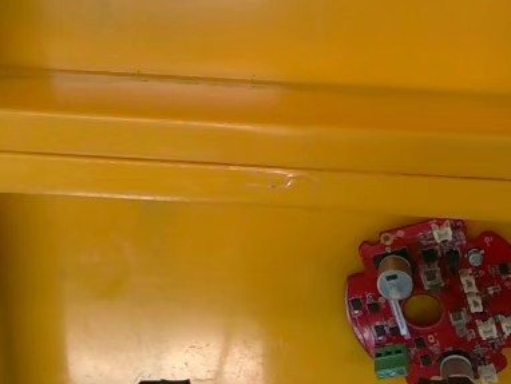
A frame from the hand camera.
### Could you estimate how far the green connector is from the camera?
0.258 metres.

### For a two-finger grasp, how wide is the green connector?
0.016 metres.

### What's the depth to the red circuit board?
0.246 metres.

